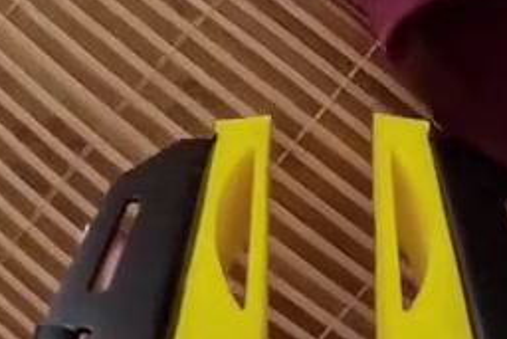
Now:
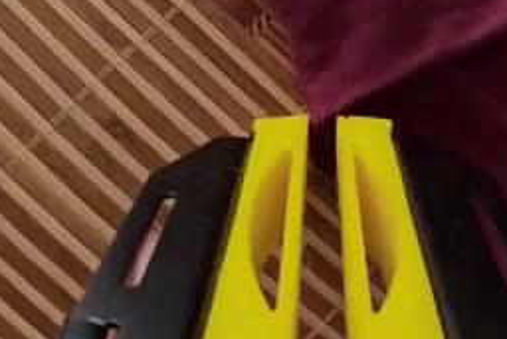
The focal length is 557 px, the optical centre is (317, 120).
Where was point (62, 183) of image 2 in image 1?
[151, 139]
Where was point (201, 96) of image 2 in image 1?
[265, 52]
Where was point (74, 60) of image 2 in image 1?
[153, 31]
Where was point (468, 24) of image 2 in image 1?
out of view
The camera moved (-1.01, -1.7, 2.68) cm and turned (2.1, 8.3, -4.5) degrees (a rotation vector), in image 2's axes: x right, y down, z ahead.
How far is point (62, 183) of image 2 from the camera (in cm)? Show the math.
Same point in image 1: (151, 139)
Lens distortion: too large to triangulate
Depth by eye: about 23.7 cm
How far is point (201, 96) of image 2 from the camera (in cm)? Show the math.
Same point in image 1: (265, 52)
Lens distortion: small
Without the rotation = (265, 52) rotated by (-2.1, -8.3, 4.5) degrees = (187, 64)
Parallax in y = 64 - 96 = -32 px
Pixels from centre = 64 - 120 = -56 px
Depth = (focal length * move down - pixels from centre * move ahead) / parallax = (557 * (-1.7) - (-56) * 2.68) / (-32) = (-946.9 - (-150.08)) / (-32) = -796.82 / (-32) = 24.9 cm
